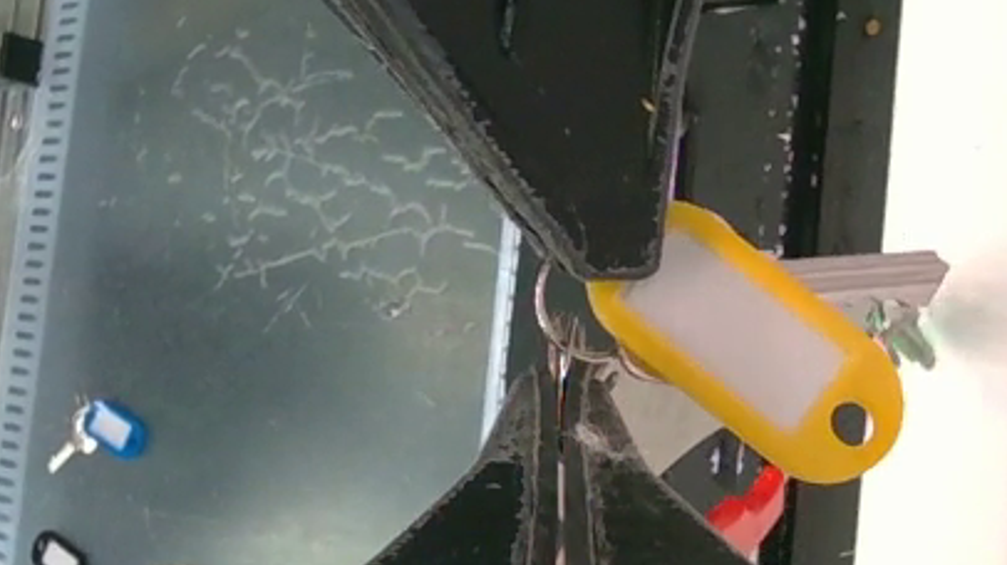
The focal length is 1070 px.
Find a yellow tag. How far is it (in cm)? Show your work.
Position in the image: (723, 323)
Edges: (707, 407), (803, 287)
Apparent size = √((803 - 707)² + (407 - 287)²) = 154 px
Physical size ≈ 2.1 cm
Depth = focal length · physical size / apparent size = 1070 · 2.1 / 154 = 14.6 cm
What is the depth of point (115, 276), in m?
0.61
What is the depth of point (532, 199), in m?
0.13
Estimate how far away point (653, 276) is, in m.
0.14
